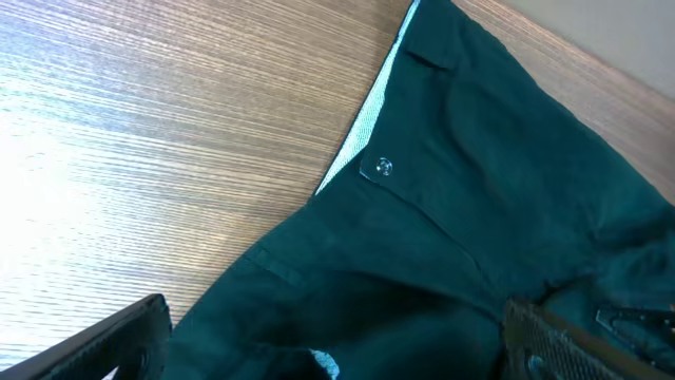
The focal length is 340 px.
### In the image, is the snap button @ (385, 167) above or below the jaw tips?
Above.

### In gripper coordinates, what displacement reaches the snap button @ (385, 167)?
Right by 3.9 centimetres, down by 3.5 centimetres, forward by 19.3 centimetres.

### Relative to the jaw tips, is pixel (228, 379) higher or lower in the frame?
Lower.

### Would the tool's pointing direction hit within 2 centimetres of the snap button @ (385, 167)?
Nope.

